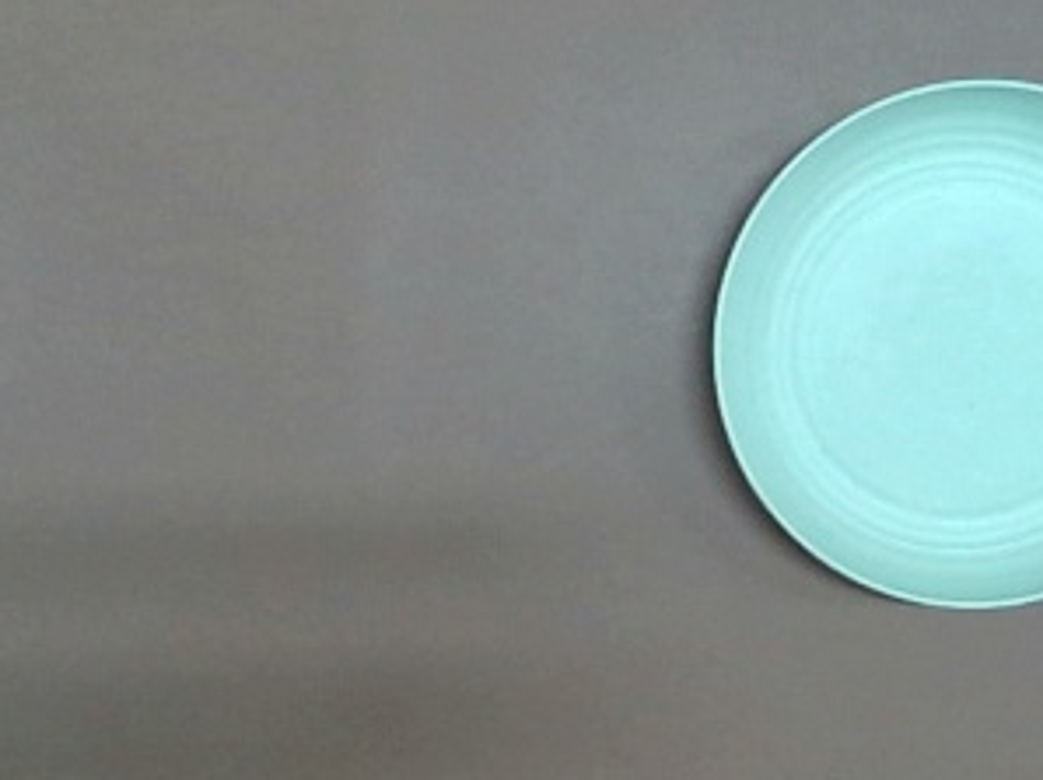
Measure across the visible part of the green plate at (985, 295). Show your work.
True span ≈ 22.6 cm
Edge pixels: (980, 82), (980, 606)
Apparent span = 606 - 82 = 524 px
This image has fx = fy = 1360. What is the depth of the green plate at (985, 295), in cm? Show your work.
Distance from the camera = focal length × true span / apparent span = 1360 × 22.6 / 524 = 58.7 cm
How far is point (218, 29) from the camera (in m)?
0.606
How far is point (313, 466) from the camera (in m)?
0.618
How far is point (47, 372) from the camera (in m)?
0.621
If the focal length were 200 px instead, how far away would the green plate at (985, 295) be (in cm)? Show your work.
Distance from the camera = focal length × true span / apparent span = 200 × 22.6 / 524 = 8.6 cm
